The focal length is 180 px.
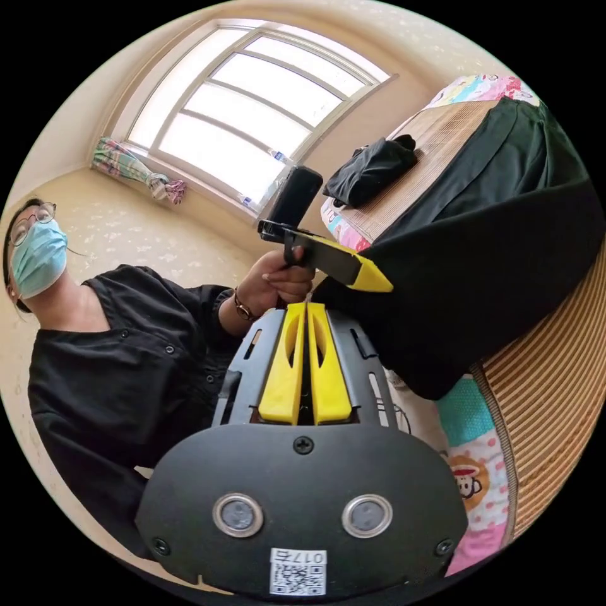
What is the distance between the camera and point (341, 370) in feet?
0.245

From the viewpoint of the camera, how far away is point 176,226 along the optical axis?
106.3 cm

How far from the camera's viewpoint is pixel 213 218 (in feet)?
4.140

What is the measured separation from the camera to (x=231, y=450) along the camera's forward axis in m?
0.041

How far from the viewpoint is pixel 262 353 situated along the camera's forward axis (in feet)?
0.266

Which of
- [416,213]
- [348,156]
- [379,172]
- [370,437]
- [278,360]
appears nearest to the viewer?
[370,437]

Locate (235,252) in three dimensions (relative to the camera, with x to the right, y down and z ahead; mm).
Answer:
(-568, -484, 1370)

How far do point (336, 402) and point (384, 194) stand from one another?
1.763ft

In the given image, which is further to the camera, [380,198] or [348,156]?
[348,156]

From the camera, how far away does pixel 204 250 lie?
1.125 meters

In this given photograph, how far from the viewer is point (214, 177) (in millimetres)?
1138

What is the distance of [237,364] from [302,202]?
0.704 ft

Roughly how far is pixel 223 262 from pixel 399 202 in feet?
3.926

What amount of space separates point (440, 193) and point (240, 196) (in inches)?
58.36

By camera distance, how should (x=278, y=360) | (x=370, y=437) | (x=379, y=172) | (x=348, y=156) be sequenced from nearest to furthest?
(x=370, y=437) → (x=278, y=360) → (x=379, y=172) → (x=348, y=156)

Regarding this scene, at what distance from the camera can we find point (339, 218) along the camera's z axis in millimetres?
597

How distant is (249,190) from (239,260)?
0.615 m

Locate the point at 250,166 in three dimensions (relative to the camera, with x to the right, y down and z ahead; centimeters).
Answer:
(-43.1, -117.8, 112.1)

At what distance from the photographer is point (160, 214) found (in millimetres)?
1007

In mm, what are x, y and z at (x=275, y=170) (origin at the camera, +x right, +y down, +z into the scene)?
(-225, -1118, 1136)

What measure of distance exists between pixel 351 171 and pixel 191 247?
44.44 inches

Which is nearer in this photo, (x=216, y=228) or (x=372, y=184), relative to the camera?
(x=372, y=184)

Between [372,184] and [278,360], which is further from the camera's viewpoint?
[372,184]
